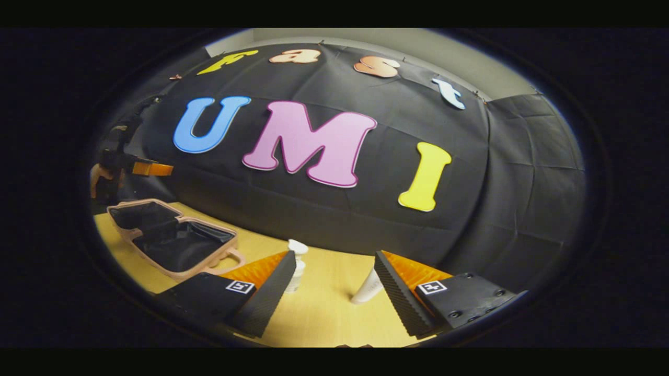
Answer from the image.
(1) How far is the white tube at (368, 288) from where the picture was taken? Report lengths in m.
Solution: 0.297
(2) Is the spot at (299, 213) more remote from the camera than the yellow table at (324, 314)?
Solution: yes
(3) Camera distance of the spot at (434, 237)? Report lengths in m.
Solution: 0.605
(4) Depth reading at the spot at (228, 218)? Report lengths in m.
Solution: 0.520
(5) What's the depth of the spot at (297, 185) in this frame? Report lengths in m.
Solution: 0.491
(6) Any idea how far the white tube at (368, 288) is from the yellow table at (324, 314)? Report lengths in m.
Solution: 0.124
(7) camera to the spot at (414, 182) distance pls
Report lengths in m.
Solution: 0.517
(8) Depth estimate for the spot at (347, 265), please. Report lengths in m.
Solution: 0.510
